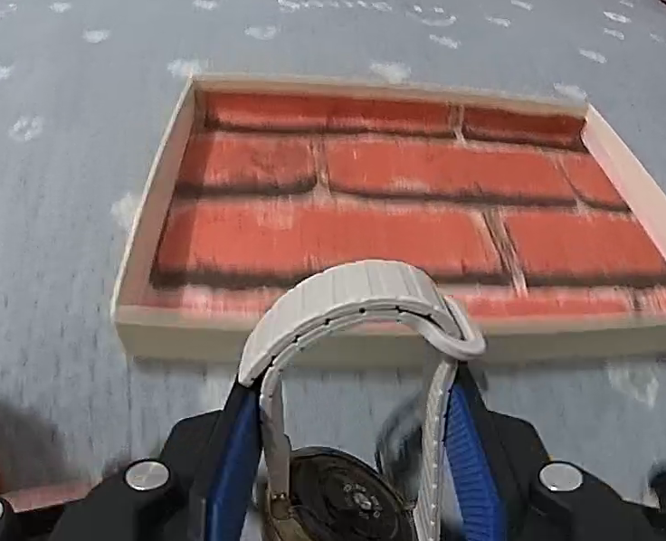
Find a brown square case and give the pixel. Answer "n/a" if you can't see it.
n/a

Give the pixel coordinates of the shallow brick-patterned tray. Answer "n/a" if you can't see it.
<435, 243>

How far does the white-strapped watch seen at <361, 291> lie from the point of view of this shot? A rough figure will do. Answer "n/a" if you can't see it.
Approx. 10 cm.

